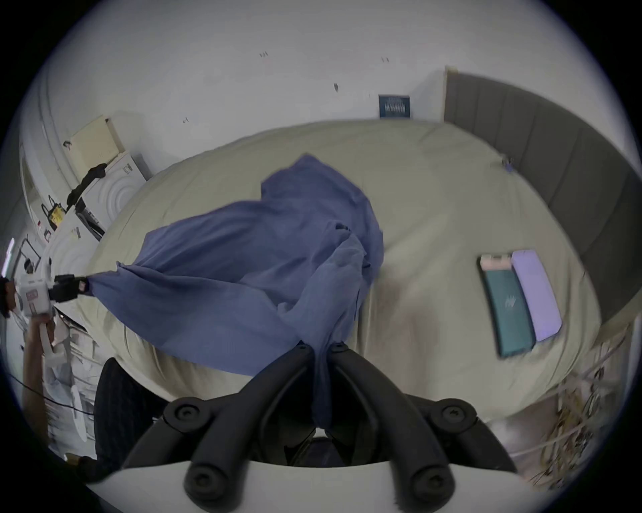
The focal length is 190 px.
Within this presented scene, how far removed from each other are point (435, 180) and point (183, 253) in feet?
1.795

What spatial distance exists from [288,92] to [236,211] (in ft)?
2.940

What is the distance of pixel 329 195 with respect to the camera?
1.174 feet

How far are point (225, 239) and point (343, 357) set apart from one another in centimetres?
30.7

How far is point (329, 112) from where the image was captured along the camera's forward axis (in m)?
0.851

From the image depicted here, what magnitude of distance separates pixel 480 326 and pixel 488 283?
0.071 meters

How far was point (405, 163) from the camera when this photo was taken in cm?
41.8

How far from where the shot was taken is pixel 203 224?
1.093ft

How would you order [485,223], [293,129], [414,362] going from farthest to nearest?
1. [293,129]
2. [485,223]
3. [414,362]

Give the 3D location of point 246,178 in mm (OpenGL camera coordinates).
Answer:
(-222, 233, -506)

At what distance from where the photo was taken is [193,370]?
0.212 m

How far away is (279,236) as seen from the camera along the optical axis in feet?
1.038

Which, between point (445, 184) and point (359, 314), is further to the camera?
point (445, 184)

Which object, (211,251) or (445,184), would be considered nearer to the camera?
(211,251)

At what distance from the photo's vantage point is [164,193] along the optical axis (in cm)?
64.1

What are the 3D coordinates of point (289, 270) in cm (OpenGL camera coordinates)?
(-4.7, -2.0, -27.9)

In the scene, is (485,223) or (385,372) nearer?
(385,372)

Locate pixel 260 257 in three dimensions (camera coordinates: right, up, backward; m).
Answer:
(-0.099, 0.000, -0.298)

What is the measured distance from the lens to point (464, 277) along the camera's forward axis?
23.2cm

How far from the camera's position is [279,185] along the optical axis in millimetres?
408

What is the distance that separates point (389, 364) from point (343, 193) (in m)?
0.299

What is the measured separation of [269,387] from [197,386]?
0.258 metres

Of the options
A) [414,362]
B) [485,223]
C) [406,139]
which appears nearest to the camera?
[414,362]
